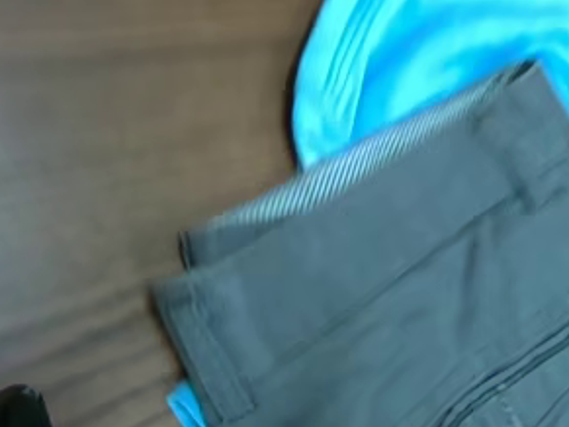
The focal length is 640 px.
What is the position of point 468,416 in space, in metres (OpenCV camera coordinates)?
(0.073, 0.080, 0.248)

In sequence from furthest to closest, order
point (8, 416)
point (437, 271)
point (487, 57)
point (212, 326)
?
1. point (487, 57)
2. point (437, 271)
3. point (212, 326)
4. point (8, 416)

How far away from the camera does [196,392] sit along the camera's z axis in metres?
0.22

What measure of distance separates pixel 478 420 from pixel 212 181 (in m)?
0.14

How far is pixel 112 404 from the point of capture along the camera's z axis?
0.713 ft

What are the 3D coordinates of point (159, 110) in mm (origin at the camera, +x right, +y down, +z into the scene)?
(-47, -39, 246)

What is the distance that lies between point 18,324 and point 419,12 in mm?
206

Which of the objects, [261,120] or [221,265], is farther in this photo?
[261,120]

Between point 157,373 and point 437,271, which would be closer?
point 157,373

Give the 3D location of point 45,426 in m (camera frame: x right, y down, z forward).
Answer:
(-0.036, 0.033, 0.102)

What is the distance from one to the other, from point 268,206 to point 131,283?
0.180ft

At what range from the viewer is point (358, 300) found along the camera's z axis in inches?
9.40

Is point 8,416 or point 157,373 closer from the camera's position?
point 8,416

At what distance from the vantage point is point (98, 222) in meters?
0.23

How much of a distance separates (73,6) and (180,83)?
4.7 centimetres

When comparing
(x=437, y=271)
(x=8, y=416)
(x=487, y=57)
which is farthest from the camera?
(x=487, y=57)

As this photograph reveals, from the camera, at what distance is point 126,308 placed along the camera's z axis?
0.740ft

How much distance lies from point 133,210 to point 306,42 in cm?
11.0

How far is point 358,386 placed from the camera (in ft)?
0.76

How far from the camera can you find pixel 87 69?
9.32 inches

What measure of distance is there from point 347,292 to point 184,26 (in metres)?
0.12

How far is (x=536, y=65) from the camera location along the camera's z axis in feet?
0.89

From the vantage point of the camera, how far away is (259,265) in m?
0.23
